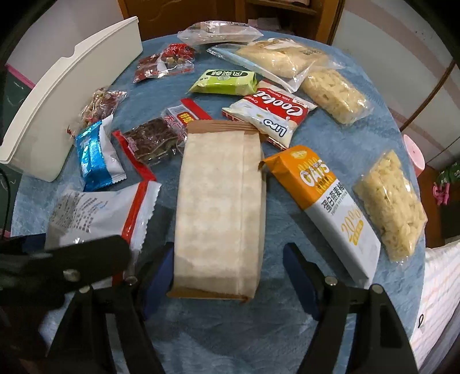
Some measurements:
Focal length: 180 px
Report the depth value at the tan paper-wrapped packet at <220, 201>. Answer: The tan paper-wrapped packet at <220, 201> sits about 4.3 in away.
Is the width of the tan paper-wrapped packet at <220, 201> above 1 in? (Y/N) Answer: Y.
